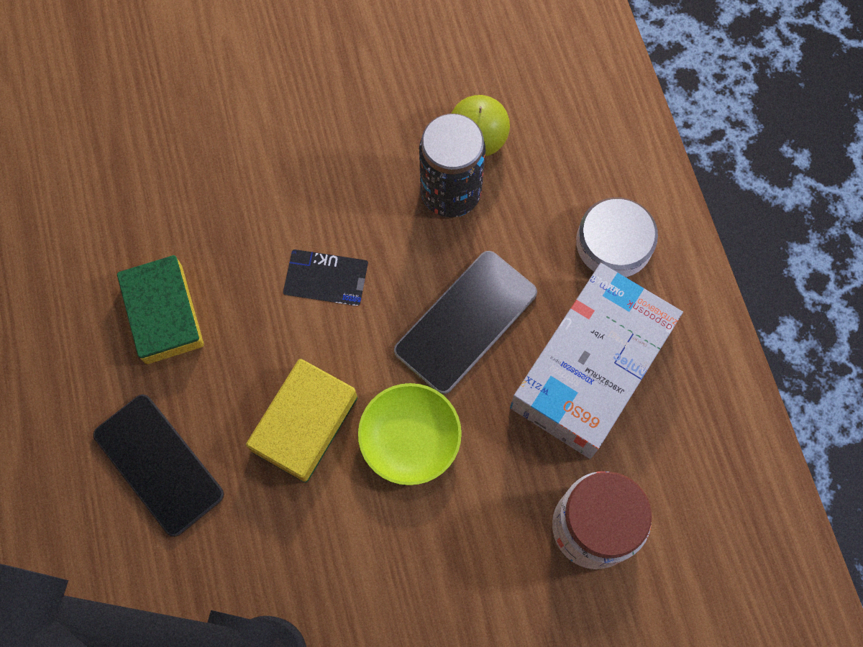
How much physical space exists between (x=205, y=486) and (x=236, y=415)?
0.264 ft

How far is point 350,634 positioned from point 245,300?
0.371 meters

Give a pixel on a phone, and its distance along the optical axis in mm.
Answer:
(158, 465), 1071 mm

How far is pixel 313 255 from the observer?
1150 millimetres

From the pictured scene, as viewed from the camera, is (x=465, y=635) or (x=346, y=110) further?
(x=346, y=110)

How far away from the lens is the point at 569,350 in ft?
3.466

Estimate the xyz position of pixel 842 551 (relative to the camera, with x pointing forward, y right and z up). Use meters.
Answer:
(1.796, 0.711, -0.394)

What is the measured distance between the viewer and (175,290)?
3.631ft

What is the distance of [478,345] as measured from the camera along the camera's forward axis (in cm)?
110.9

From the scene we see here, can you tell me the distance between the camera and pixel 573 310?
1.069 meters

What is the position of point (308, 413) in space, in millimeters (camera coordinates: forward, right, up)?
(1059, -126, -92)

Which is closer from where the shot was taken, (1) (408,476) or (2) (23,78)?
(1) (408,476)

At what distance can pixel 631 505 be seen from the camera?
96.5cm

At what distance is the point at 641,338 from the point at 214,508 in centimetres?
47.1

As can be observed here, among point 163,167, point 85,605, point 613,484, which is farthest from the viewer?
point 163,167

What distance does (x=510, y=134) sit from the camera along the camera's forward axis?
119.5 cm

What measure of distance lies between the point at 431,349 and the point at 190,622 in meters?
0.447

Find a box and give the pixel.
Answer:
(595,360)

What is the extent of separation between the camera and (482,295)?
112.7 centimetres
